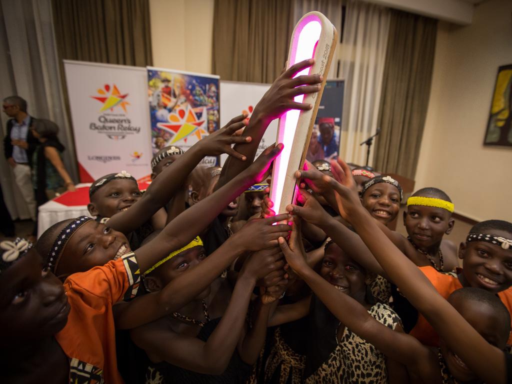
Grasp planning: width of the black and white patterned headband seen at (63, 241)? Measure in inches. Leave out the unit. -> 1.1
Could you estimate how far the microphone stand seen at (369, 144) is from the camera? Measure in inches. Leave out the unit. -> 111.2
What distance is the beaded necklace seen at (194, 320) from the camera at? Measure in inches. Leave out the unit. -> 33.8
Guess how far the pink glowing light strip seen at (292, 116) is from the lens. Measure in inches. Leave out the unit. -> 25.5
